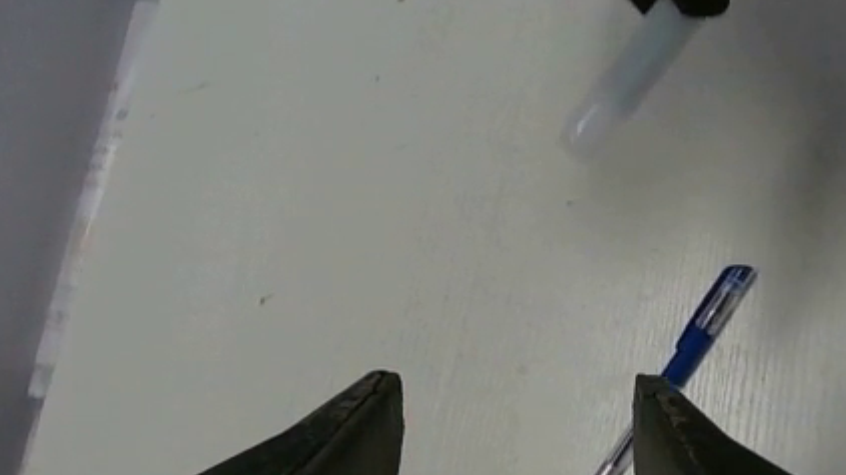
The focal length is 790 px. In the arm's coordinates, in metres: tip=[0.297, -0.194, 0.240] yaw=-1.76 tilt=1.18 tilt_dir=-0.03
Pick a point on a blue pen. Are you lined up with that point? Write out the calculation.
Blue pen: at (702, 331)
Going straight down, the gripper lands at: (725, 465)
Error right in the picture ~ -0.006 m
Error up in the picture ~ 0.062 m
Picture right, in the arm's axes = (cos(yaw), sin(yaw)) = (cos(-1.76), sin(-1.76)) = (-0.188, -0.982)
Picture up, in the arm's axes = (-sin(yaw), cos(yaw)) = (0.982, -0.188)
Move = error right * picture right + error up * picture up = -0.006 * (-0.188, -0.982) + 0.062 * (0.982, -0.188) = (0.062, -0.006) m
Target = tip + move = (0.297, -0.194) + (0.062, -0.006) = (0.359, -0.200) m
Length of the move = sqrt(0.062**2 + (-0.006)**2) = 0.062 m
Lined up (within 0.02 m)? 0.062 >= 0.02, so no
